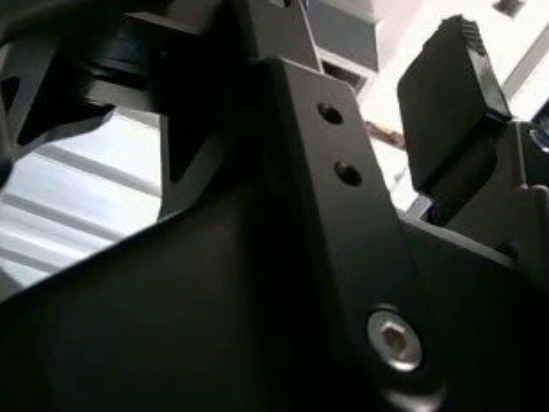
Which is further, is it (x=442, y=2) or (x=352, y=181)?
(x=442, y=2)

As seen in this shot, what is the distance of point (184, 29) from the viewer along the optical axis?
113 mm

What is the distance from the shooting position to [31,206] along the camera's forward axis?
36.5 centimetres

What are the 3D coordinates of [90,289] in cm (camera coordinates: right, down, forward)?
(-1.7, 0.8, 6.9)

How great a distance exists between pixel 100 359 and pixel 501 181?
0.263 ft

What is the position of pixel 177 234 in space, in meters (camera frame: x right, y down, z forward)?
(-0.011, 0.003, 0.079)

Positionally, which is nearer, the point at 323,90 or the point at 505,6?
the point at 323,90

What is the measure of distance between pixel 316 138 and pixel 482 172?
52 millimetres

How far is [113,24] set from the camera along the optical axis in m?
0.108

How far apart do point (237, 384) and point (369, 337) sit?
0.044 feet

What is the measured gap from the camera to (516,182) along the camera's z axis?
0.115m

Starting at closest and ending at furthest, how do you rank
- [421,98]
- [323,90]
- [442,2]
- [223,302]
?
[223,302]
[323,90]
[421,98]
[442,2]

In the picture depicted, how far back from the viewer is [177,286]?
0.241 feet

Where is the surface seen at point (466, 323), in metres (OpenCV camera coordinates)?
(0.023, 0.014, 0.087)

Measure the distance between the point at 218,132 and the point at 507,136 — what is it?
0.055 m

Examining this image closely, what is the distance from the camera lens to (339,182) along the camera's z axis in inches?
3.37

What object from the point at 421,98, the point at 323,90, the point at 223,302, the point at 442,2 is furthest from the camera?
the point at 442,2

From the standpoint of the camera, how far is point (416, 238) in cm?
9.5

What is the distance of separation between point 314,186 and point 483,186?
55 mm

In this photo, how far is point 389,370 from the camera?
0.068m

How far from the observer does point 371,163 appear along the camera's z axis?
0.300 ft

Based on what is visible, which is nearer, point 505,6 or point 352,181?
point 352,181

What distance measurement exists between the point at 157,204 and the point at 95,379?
0.301 metres
